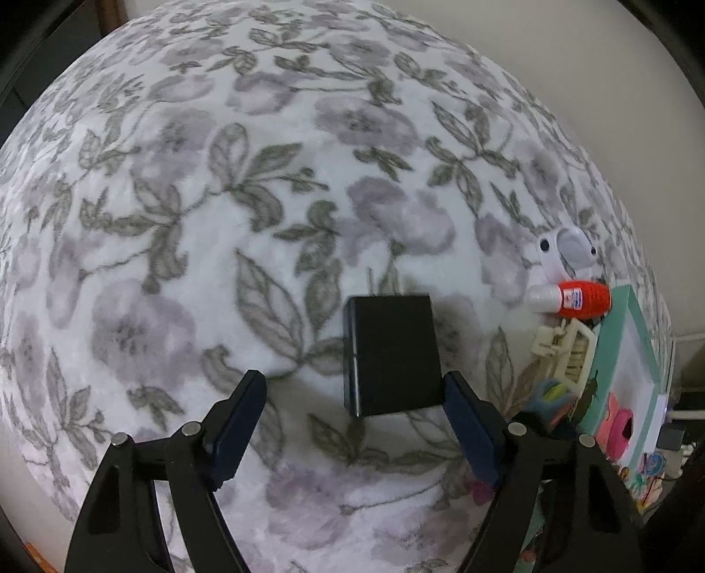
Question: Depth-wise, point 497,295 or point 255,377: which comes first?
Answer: point 255,377

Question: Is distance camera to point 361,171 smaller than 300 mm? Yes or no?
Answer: yes

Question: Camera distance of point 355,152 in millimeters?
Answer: 152

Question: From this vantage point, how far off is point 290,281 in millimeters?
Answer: 133

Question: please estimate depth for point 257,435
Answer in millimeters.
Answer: 118

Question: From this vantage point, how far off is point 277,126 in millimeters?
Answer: 144

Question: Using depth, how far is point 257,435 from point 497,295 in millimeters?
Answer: 163

